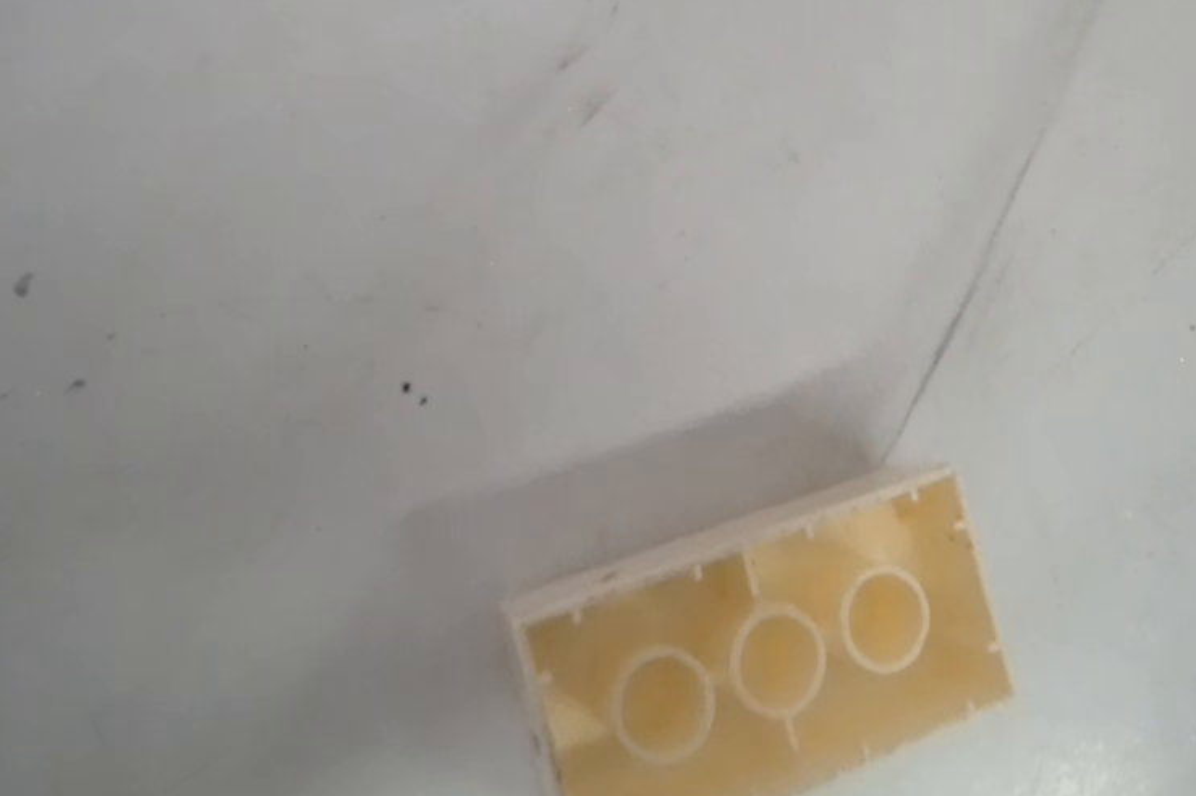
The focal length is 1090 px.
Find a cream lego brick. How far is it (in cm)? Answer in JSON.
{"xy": [763, 652], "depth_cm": 14.0}
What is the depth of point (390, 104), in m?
0.157
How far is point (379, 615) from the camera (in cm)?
14.8
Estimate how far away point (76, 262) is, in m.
0.143
